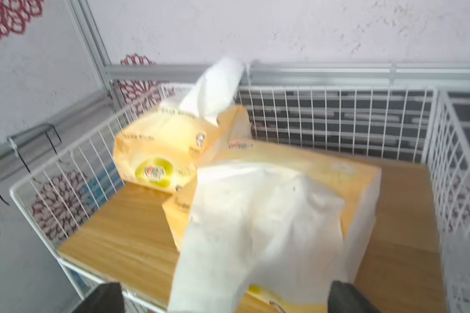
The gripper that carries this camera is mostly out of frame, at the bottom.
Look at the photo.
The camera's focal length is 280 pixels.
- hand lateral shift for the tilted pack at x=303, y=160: right 5.4 centimeters
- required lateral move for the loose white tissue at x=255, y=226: right
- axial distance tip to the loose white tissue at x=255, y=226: 5.9 centimeters
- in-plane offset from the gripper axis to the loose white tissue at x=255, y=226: right 1.7 centimeters and down 2.2 centimeters
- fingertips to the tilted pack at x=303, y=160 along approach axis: 10.8 centimeters
